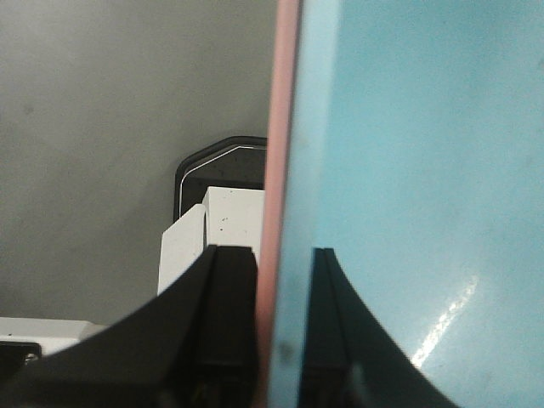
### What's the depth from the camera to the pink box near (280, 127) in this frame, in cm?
8.7 cm

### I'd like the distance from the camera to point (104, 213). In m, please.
0.927 m

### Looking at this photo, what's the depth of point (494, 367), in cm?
20.1 cm

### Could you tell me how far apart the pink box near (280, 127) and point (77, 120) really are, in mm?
955 mm

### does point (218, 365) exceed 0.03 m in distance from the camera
yes

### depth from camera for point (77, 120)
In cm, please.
93.8 cm

